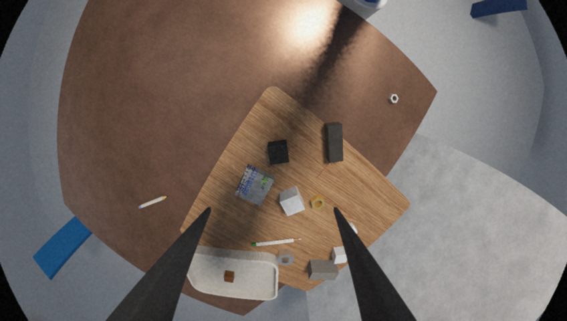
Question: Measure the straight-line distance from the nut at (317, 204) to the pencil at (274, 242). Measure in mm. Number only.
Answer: 138

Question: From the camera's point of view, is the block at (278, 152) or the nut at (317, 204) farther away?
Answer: nut

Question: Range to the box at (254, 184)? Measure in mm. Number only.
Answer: 338

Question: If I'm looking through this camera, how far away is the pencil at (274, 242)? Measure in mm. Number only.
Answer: 405

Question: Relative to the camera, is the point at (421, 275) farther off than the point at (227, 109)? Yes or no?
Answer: Yes

